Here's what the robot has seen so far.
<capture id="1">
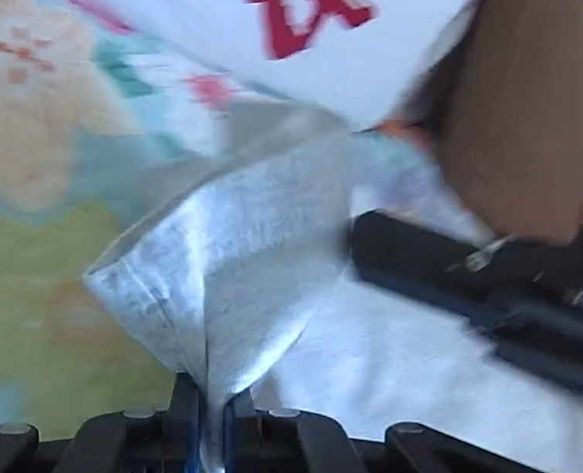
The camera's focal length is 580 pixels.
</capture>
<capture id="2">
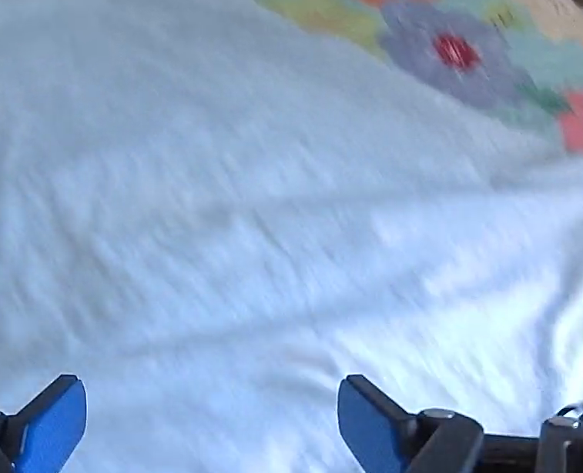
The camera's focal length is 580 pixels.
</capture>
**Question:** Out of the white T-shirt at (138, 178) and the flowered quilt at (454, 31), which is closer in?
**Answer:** The white T-shirt.

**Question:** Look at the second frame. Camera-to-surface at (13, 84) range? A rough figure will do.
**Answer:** 393 mm.

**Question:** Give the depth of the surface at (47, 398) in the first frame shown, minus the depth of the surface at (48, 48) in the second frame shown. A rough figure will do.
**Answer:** -224 mm.

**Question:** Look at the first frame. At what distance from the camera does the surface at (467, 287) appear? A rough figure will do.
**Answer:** 162 mm.

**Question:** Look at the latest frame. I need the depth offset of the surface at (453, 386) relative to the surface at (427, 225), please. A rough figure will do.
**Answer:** -58 mm.

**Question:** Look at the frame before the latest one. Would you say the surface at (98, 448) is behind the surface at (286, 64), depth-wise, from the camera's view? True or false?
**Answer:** False.

